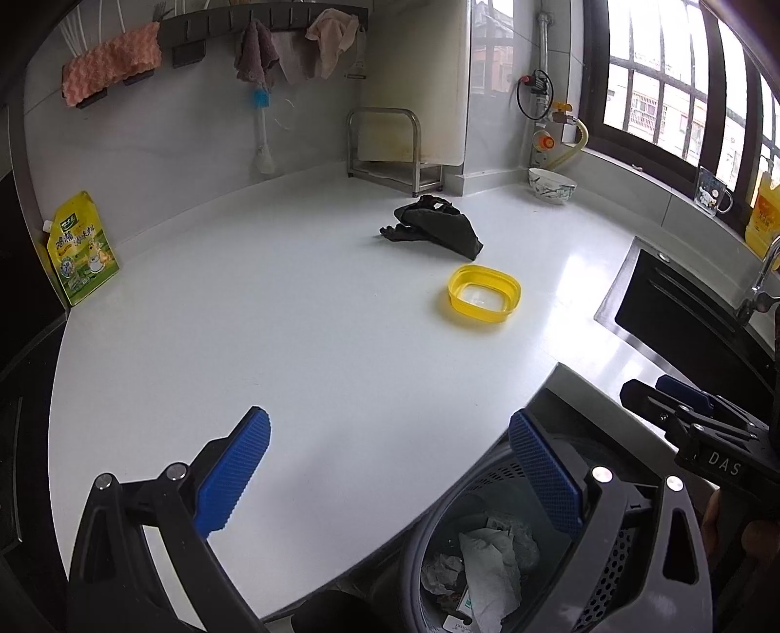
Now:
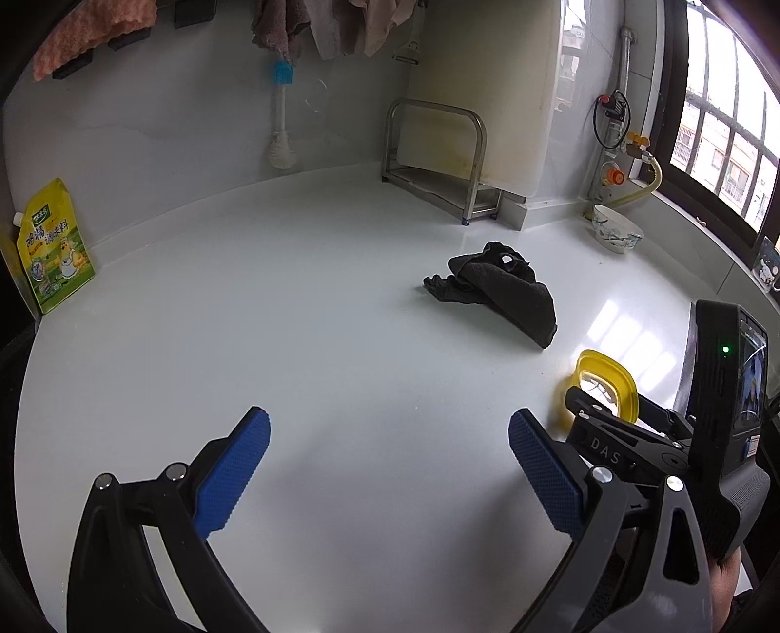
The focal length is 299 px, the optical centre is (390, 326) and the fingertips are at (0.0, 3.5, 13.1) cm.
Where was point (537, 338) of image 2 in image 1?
[466, 254]
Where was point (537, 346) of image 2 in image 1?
[467, 259]
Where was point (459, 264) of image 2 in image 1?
[400, 212]
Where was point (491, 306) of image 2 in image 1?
[431, 240]
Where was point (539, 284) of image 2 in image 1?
[460, 215]
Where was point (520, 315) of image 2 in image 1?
[449, 238]
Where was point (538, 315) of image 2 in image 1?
[462, 235]
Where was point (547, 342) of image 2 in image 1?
[474, 255]
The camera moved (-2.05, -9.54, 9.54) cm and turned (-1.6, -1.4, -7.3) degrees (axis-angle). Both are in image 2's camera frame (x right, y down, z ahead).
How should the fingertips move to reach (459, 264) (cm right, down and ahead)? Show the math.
Match in image 1: (400, 212)
Lens distortion: too large to triangulate
Depth ≈ 25.5 cm
Right of the camera ≈ 6.1 cm
Down from the camera ≈ -5.5 cm
Offset = (right, down, depth) - fingertips = (6.1, -5.5, 25.5) - (0.0, 3.5, 13.1) = (6.1, -9.0, 12.4) cm
Between the fingers? no
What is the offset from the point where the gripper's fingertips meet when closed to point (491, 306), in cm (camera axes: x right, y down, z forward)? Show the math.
Match in image 1: (431, 240)
Lens distortion: small
With the camera's turn undone = (431, 240) rotated by (1.6, 1.4, 7.3) degrees = (450, 237)
Shift in y = 237 - 306 = -69 px
Pixels from centre = 237 - 326 = -89 px
Depth = (focal length * move down - pixels from centre * move ahead) / shift = (299 * (-9.54) - (-89) * 9.54) / (-69) = (-2852.46 - (-849.06)) / (-69) = -2003.4 / (-69) = 29.0 cm
Right of the camera ≈ 10.1 cm
Down from the camera ≈ -2.0 cm
Offset = (right, down, depth) - fingertips = (10.1, -2.0, 29.0) - (0.0, 3.5, 13.1) = (10.1, -5.5, 15.9) cm
Between the fingers? no
